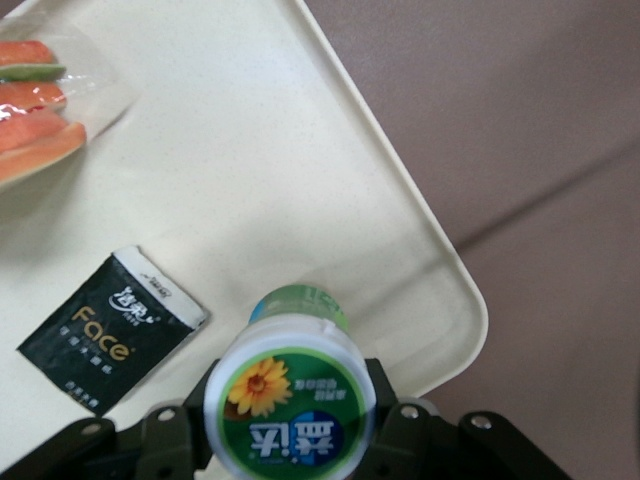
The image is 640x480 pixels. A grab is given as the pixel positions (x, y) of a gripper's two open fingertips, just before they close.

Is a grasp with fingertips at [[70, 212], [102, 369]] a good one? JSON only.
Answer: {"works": false, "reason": "finger_hits_object"}

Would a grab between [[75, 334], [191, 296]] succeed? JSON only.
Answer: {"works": false, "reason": "too_narrow"}

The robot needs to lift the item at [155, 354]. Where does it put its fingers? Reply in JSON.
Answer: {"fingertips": [[70, 274], [176, 371]]}

